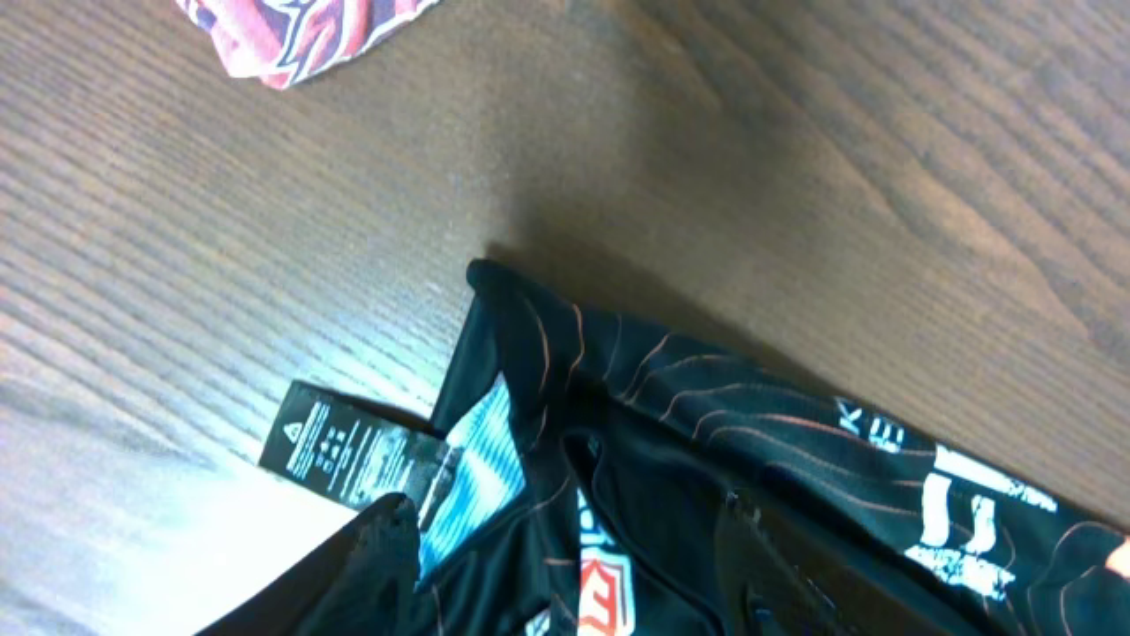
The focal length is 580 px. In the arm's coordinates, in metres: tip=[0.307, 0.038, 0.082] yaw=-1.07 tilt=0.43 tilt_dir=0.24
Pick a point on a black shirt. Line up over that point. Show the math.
Black shirt: pixel (707, 444)
Where the gripper would land: (534, 416)
Offset right in the image ≈ 0.057 m
Offset up in the image ≈ -0.011 m
Image right, in the arm's axes = (cos(yaw), sin(yaw)) = (cos(-1.07), sin(-1.07)) = (0.480, -0.877)
Image up, in the arm's axes = (-sin(yaw), cos(yaw)) = (0.877, 0.480)
Move = offset right · image right + offset up · image up = 0.057 · (0.480, -0.877) + (-0.011) · (0.877, 0.480) = (0.018, -0.055) m
Goal = tip + move = (0.307, 0.038) + (0.018, -0.055) = (0.325, -0.017) m
Distance to move = √(0.018² + (-0.055)²) = 0.058 m
Lined up to begin with (within 0.02 m)? 0.058 ≥ 0.02, so no
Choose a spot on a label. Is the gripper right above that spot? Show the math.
Label: pixel (355, 449)
Where the gripper would land: (534, 416)
Offset right in the image ≈ -0.057 m
Offset up in the image ≈ -0.012 m
Image right, in the arm's axes = (cos(yaw), sin(yaw)) = (cos(-1.07), sin(-1.07)) = (0.480, -0.877)
Image up, in the arm's axes = (-sin(yaw), cos(yaw)) = (0.877, 0.480)
Move = offset right · image right + offset up · image up = -0.057 · (0.480, -0.877) + (-0.012) · (0.877, 0.480) = (-0.038, 0.044) m
Goal = tip + move = (0.307, 0.038) + (-0.038, 0.044) = (0.269, 0.082) m
Distance to move = √((-0.038)² + 0.044²) = 0.058 m
Lined up (within 0.02 m)? 0.058 ≥ 0.02, so no
